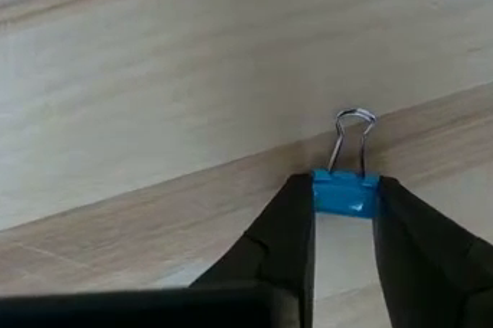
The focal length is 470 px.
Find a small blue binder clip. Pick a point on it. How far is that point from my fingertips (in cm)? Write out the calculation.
Where the fingertips would meet: pixel (346, 194), depth ≈ 11.0 cm
Small blue binder clip: pixel (343, 187), depth ≈ 9.8 cm
Ahead = object depth - fingertip depth = 9.8 - 11.0 = -1.2 cm
Right of the fingertips ≈ -0.2 cm
Down from the fingertips ≈ -0.3 cm
Total distance = √(ahead² + right² + down²) = √((-1.2)² + (-0.2)² + (-0.3)²) = 1.3 cm
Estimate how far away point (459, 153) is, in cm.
10.1
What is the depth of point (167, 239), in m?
0.10
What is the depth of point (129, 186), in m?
0.10
